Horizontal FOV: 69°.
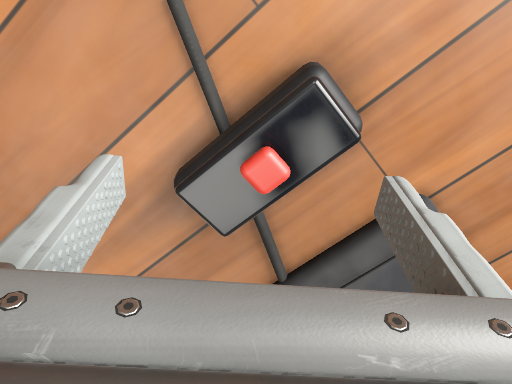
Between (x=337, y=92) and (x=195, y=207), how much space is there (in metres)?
0.10

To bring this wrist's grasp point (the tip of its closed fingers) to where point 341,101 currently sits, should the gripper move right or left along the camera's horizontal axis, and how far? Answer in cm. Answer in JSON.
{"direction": "right", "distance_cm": 4.6}

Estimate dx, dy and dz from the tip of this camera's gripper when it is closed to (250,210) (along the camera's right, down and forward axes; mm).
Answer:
(-2, 13, 51)

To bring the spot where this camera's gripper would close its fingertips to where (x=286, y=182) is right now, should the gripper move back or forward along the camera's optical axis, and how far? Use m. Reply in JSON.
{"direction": "forward", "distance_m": 0.042}

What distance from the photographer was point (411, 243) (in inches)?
5.17

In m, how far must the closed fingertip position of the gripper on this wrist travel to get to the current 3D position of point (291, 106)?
0.05

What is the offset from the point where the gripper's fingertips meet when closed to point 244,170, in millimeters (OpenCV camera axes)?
(-5, -8, 30)

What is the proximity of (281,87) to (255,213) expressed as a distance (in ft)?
0.23

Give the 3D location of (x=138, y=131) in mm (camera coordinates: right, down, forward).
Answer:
(-71, -36, 225)

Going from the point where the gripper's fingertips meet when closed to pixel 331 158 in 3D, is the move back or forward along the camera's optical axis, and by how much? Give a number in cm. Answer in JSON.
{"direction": "forward", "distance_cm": 3.6}

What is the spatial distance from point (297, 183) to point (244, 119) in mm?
46

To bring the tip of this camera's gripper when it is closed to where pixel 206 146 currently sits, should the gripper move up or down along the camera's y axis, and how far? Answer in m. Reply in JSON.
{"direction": "up", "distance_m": 0.024}

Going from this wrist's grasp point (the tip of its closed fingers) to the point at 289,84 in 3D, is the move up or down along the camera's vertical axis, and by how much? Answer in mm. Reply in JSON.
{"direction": "up", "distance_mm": 53}

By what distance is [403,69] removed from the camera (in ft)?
0.68

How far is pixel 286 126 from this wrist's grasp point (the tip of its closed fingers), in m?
0.04

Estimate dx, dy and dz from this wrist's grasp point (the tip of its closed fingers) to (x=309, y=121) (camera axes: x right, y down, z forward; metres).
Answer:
(0.028, -0.033, 0.026)

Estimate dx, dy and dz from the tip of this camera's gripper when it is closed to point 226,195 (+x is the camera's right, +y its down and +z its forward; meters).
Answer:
(-0.015, 0.005, 0.046)

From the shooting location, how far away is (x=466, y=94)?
8.48 inches

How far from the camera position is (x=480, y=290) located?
0.10 metres

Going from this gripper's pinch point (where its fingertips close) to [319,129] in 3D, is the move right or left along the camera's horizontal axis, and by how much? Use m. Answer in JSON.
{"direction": "right", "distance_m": 0.034}
